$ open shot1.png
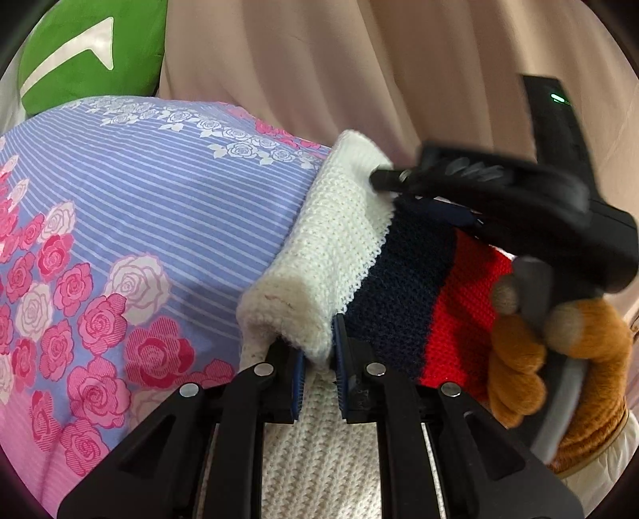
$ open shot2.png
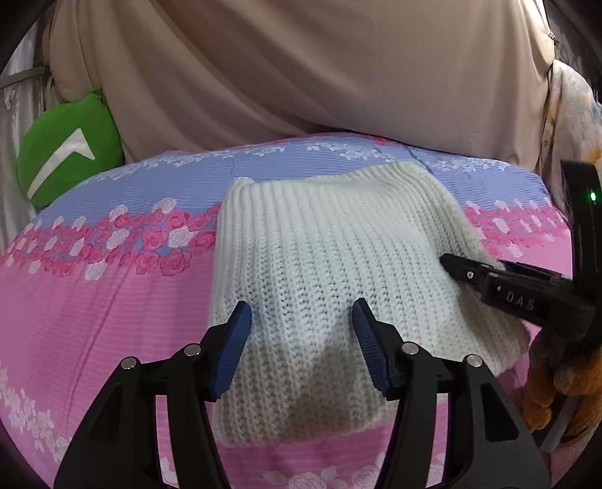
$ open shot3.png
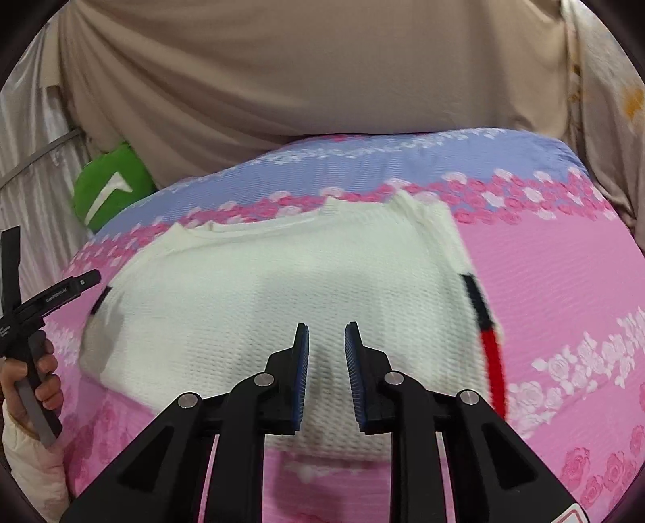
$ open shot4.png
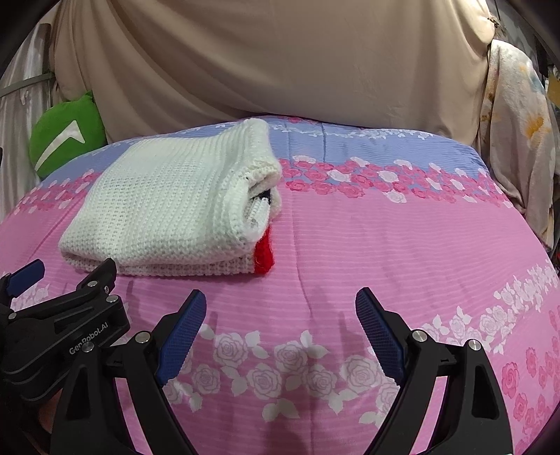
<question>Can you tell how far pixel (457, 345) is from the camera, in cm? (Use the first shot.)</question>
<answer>Roughly 13.8 cm.</answer>
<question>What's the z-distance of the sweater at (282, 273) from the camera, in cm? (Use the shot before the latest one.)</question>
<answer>Roughly 21.2 cm.</answer>
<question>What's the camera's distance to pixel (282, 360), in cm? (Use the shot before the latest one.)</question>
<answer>Roughly 9.1 cm.</answer>
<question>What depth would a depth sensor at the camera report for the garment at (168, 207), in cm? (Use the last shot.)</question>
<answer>Roughly 16.8 cm.</answer>
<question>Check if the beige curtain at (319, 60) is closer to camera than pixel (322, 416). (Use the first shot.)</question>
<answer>No.</answer>
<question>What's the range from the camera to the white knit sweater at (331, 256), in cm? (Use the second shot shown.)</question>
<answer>Roughly 14.4 cm.</answer>
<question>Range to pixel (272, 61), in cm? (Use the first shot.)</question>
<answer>Roughly 25.0 cm.</answer>
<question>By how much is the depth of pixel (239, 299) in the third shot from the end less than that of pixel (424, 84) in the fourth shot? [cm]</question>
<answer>24.3 cm.</answer>
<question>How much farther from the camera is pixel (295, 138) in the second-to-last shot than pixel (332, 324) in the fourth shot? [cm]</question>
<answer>41.2 cm.</answer>
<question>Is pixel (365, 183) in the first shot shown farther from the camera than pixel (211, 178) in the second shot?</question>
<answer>No.</answer>
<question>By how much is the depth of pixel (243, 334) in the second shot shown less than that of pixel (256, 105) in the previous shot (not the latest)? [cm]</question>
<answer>35.4 cm.</answer>
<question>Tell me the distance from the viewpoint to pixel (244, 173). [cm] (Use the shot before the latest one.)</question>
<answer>Roughly 47.7 cm.</answer>
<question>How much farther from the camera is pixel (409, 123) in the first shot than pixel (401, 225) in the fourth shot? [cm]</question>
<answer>3.8 cm.</answer>
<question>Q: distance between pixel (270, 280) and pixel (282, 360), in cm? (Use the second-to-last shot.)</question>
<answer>Roughly 12.4 cm.</answer>
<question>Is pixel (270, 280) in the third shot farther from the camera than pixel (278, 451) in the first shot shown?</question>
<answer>Yes.</answer>
